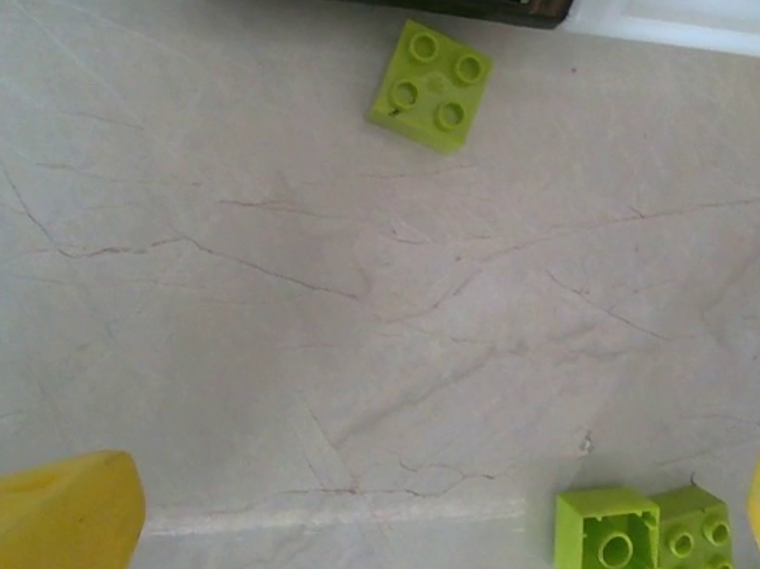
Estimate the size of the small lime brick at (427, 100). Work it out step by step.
Actual size: about 3.4 cm
Endpoints: (412, 138), (453, 41)
Size in pixels = sqrt((453 - 412)^2 + (138 - 41)^2) = 105 px
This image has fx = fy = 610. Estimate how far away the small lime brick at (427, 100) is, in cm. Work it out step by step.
Depth = focal length * actual size / size in pixels = 610 * 3.4 / 105 = 19.8 cm
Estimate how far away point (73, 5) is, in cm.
18.5
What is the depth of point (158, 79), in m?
0.191
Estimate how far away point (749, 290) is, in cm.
25.1
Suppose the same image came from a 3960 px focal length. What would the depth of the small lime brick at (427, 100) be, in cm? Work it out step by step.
Depth = focal length * actual size / size in pixels = 3960 * 3.4 / 105 = 128.2 cm
